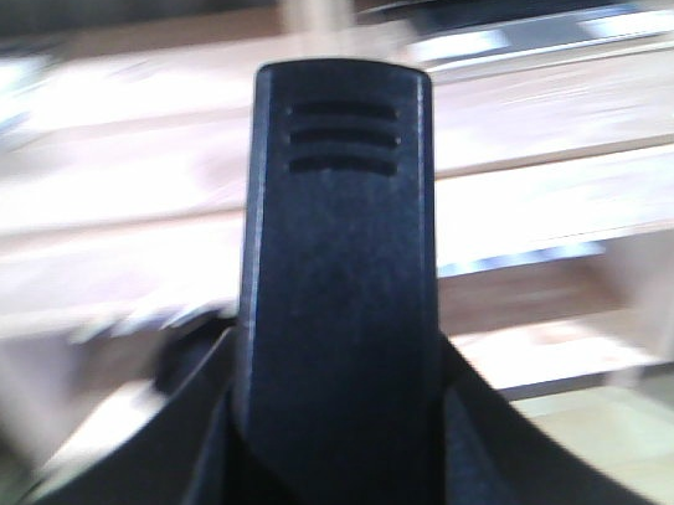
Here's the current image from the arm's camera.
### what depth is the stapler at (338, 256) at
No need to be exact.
Maybe 0.12 m.

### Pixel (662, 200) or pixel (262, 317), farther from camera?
The more distant is pixel (662, 200).

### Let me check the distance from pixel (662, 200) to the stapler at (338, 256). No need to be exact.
Around 0.93 m, point to point.

